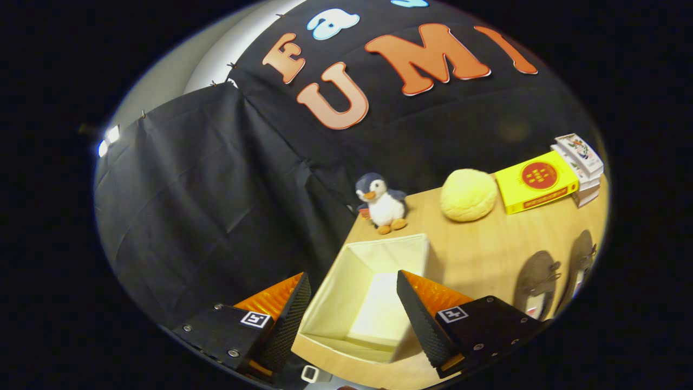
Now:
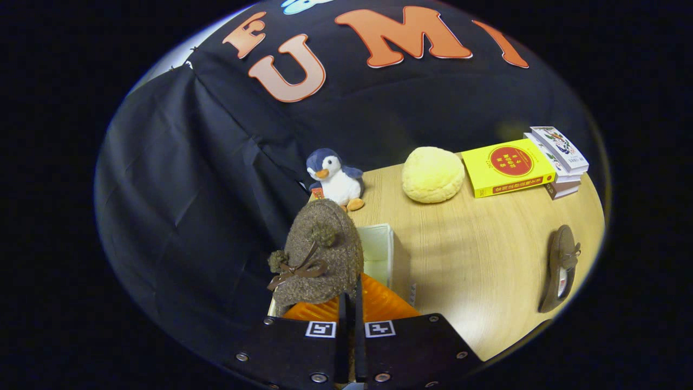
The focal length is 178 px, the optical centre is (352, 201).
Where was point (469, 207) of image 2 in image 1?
[501, 223]
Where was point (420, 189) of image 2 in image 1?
[456, 208]
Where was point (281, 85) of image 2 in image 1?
[329, 112]
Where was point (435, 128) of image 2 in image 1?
[469, 151]
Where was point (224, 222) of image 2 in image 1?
[273, 236]
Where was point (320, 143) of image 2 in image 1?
[366, 167]
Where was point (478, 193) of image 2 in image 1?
[510, 209]
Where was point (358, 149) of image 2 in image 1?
[401, 173]
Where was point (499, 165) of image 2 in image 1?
[529, 181]
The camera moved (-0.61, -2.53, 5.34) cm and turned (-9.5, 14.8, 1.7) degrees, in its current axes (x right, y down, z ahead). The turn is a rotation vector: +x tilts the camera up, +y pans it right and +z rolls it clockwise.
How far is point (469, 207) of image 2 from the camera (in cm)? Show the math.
Match in image 1: (501, 223)
Lens distortion: too large to triangulate
Depth ≈ 37.6 cm
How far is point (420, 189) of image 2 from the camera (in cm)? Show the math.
Match in image 1: (456, 208)
Lens distortion: too large to triangulate
Depth ≈ 39.1 cm
